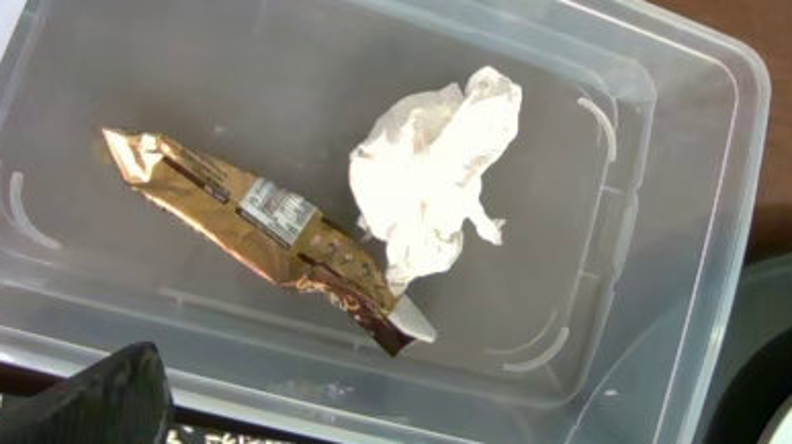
From the image, the width of the gold-brown wrapper at (260, 222) is estimated at 3.7 cm.
The length of the gold-brown wrapper at (260, 222) is about 13.9 cm.
The range from the camera to the white napkin at (443, 136) is 30.0 cm.
